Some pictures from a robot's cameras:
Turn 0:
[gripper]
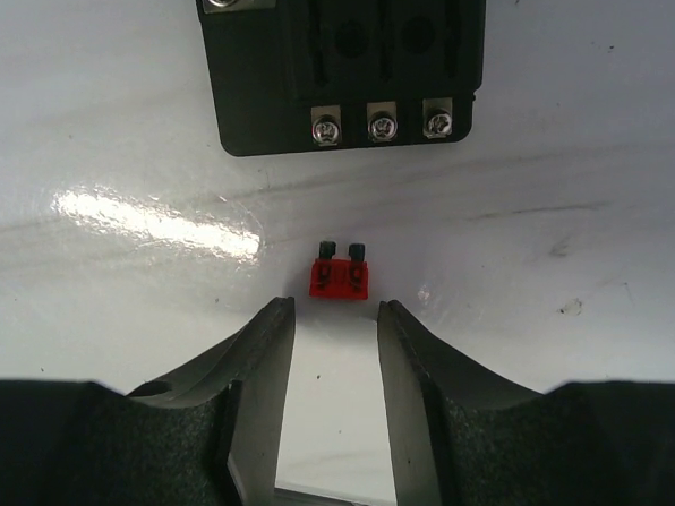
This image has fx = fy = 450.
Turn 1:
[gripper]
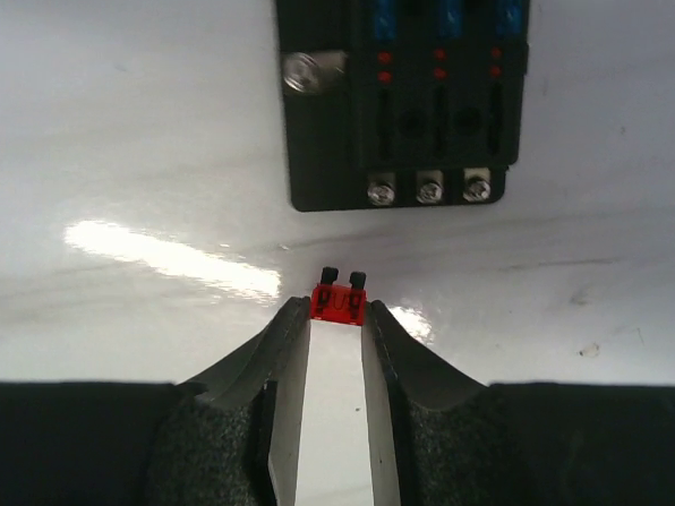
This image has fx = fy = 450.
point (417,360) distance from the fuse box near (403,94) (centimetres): 7.0
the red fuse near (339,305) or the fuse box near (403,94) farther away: red fuse
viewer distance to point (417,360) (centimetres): 9.1
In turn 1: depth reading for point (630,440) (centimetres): 3.1
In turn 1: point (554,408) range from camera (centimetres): 3.2
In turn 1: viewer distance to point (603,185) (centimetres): 14.6
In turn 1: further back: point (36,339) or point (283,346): point (36,339)
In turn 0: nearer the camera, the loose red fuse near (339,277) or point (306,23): point (306,23)
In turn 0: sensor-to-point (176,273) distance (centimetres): 14.7
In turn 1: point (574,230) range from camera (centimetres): 15.1
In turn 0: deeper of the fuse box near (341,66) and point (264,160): point (264,160)
